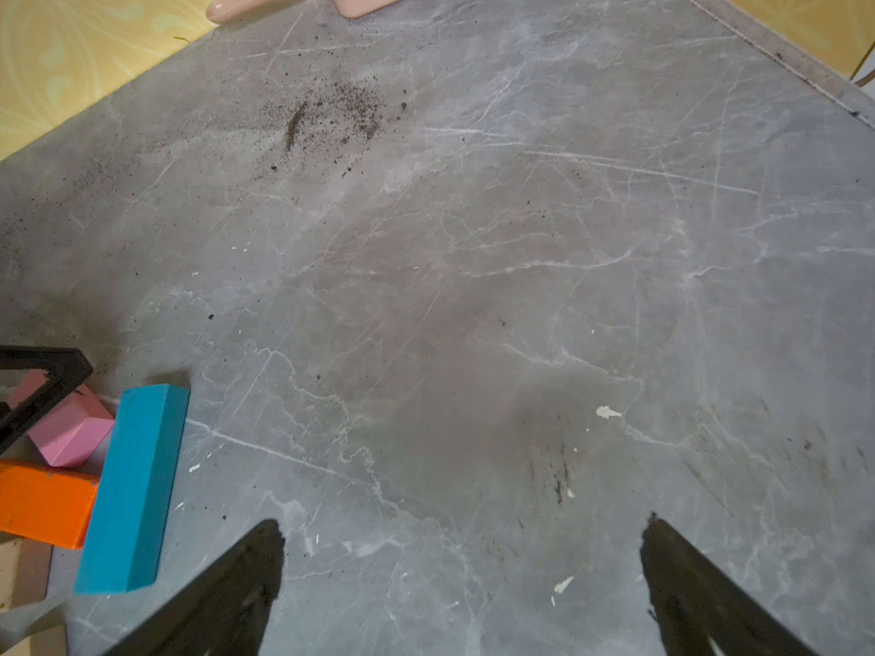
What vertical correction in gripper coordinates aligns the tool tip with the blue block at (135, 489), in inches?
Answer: 2.3 in down
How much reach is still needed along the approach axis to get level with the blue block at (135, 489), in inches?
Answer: about 2.6 in
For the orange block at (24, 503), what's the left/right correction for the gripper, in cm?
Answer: 22.7 cm to the left
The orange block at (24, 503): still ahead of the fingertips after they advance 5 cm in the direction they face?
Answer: yep
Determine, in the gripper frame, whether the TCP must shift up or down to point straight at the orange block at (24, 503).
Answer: down
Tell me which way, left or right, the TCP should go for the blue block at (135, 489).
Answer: left
